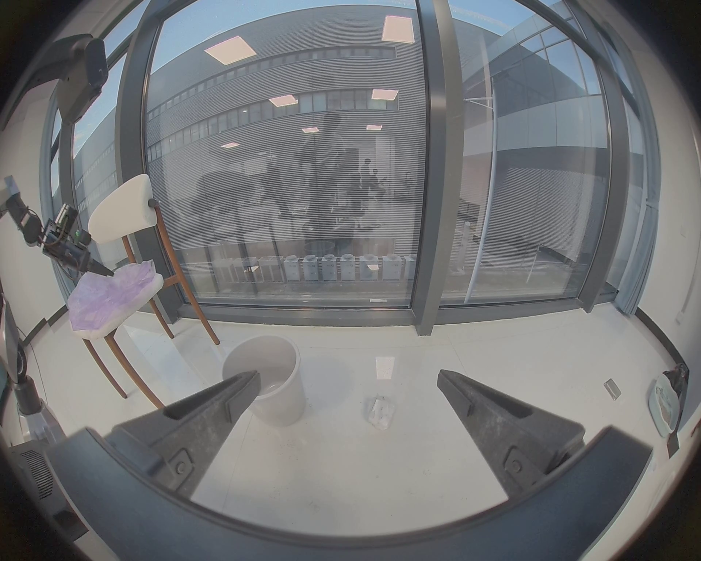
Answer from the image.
distance camera to the point at (419, 397): 54.7 centimetres
distant one of the point at (205, 191), the point at (295, 113): the point at (205, 191)
camera-nearest of the point at (472, 223) and the point at (238, 281): the point at (472, 223)
distance between the point at (238, 281) and the point at (295, 113): 78.2 centimetres
the point at (315, 298) / the point at (478, 158) distance: 93.6 centimetres
